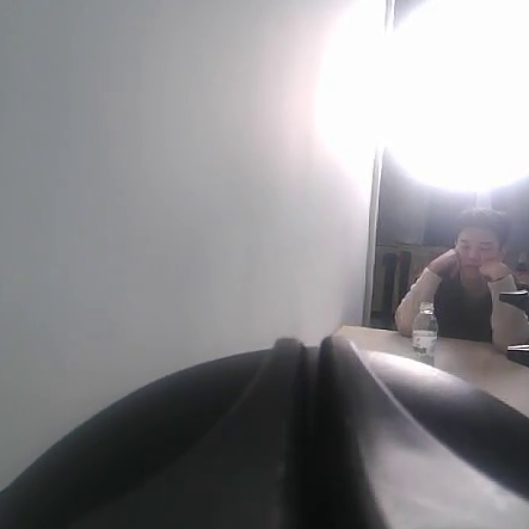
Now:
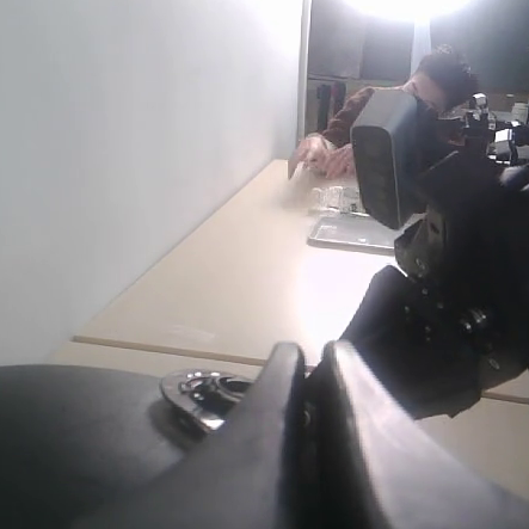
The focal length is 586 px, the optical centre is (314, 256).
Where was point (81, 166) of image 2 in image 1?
[186, 339]
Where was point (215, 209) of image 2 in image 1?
hidden
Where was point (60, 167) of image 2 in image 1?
[170, 341]
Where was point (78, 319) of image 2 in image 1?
hidden
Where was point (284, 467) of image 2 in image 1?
on the gripper
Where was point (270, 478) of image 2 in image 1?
on the gripper
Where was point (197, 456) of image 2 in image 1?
on the gripper
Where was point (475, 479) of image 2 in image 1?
on the gripper
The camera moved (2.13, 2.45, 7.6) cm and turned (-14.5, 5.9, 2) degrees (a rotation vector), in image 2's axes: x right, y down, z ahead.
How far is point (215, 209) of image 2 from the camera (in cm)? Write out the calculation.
In image 1: hidden, so can't triangulate
Estimated depth ~ 120.2 cm
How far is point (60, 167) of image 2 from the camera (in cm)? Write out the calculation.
In image 1: (170, 341)
Lens distortion: small
With the camera's turn undone = (170, 341) rotated by (14.5, -5.9, -2) degrees = (105, 198)
Shift in x = 105 - 60 = 45 px
Pixels from centre = 105 - 314 = -209 px
Depth = (focal length * move right - pixels from centre * move ahead) / shift = (586 * 2.13 - (-209) * 7.6) / 45 = (1248.18 - (-1588.4)) / 45 = 2836.58 / 45 = 63.0 cm
